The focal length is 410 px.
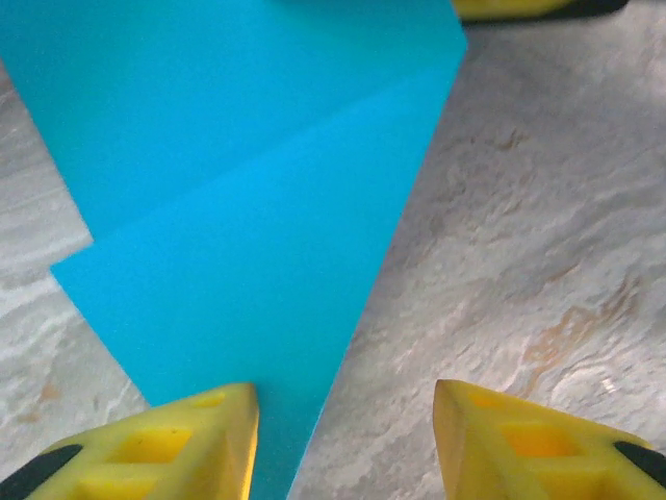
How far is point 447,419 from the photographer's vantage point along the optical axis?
0.08m

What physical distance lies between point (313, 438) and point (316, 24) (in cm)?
10.6

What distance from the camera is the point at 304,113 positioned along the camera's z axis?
0.08 meters

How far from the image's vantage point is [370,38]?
74 millimetres

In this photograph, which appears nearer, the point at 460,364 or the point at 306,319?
the point at 306,319

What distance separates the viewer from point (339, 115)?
0.247 ft

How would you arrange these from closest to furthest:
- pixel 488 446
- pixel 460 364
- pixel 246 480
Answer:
pixel 488 446 < pixel 246 480 < pixel 460 364

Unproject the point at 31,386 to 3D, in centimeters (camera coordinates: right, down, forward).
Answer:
(-7.9, 3.5, 10.3)

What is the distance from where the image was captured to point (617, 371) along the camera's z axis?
0.462 ft

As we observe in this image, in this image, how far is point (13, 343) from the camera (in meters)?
0.10

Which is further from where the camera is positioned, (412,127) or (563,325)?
(563,325)

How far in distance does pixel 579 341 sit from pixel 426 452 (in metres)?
0.06

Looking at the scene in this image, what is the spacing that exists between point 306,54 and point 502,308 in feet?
0.32

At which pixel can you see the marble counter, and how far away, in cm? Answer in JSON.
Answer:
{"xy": [541, 261], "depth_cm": 13.5}

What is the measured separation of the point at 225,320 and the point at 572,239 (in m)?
0.12

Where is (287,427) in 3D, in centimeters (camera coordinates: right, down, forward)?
(-1.2, 4.3, 9.9)

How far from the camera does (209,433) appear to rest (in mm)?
67

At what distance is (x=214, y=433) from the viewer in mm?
67
